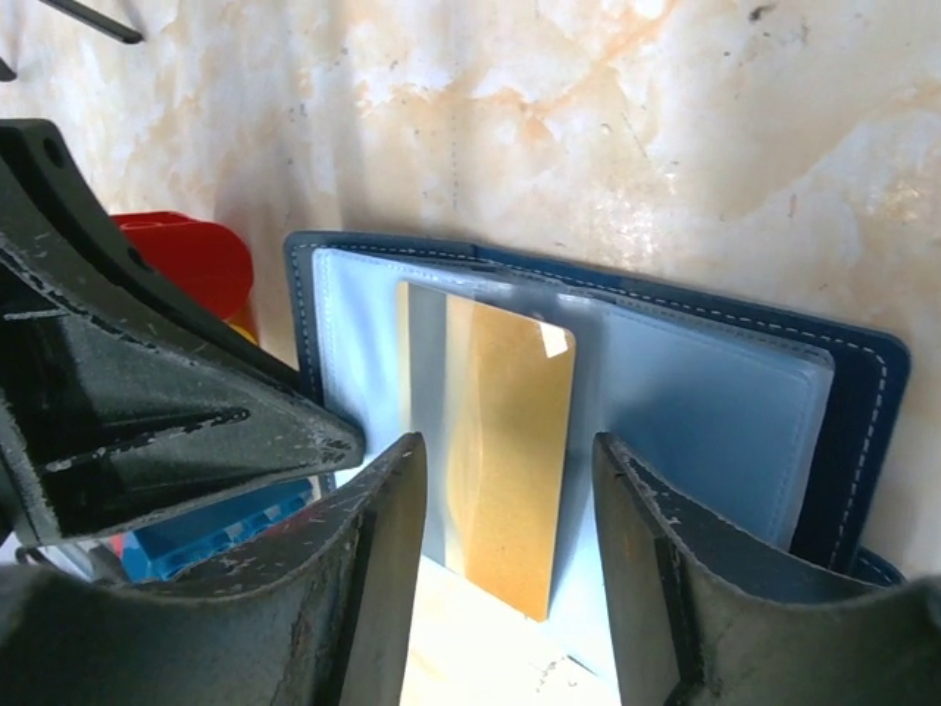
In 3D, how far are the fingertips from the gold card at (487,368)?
~19 mm

